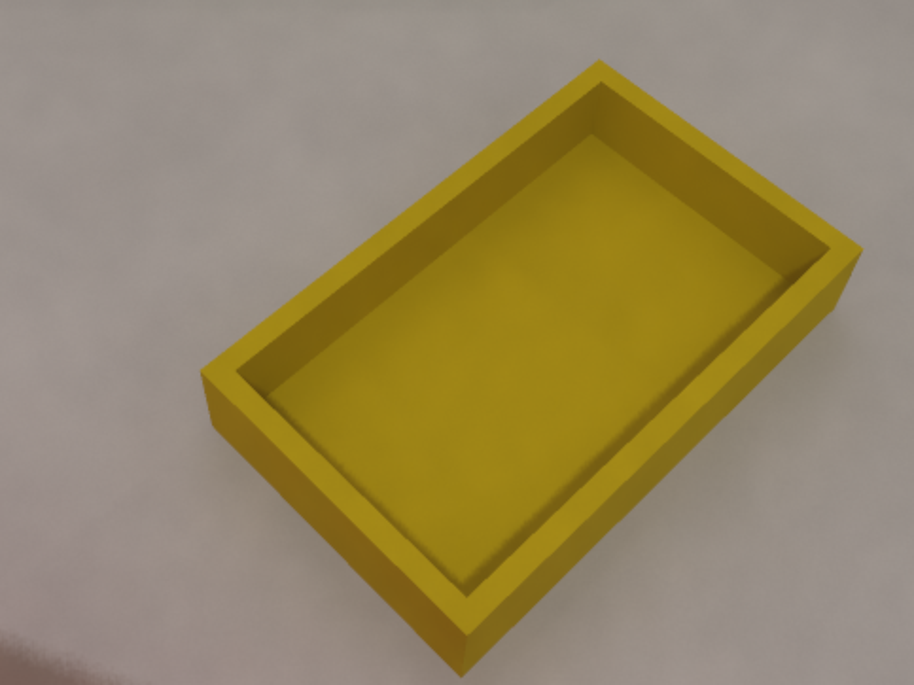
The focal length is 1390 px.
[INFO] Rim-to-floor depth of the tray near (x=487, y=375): 2.2 cm
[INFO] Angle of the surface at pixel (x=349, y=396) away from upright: 90°
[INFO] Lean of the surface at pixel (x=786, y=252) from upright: 0°
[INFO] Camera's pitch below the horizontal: 59°
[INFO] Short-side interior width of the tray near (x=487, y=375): 7.3 cm
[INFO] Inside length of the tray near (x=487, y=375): 12.5 cm
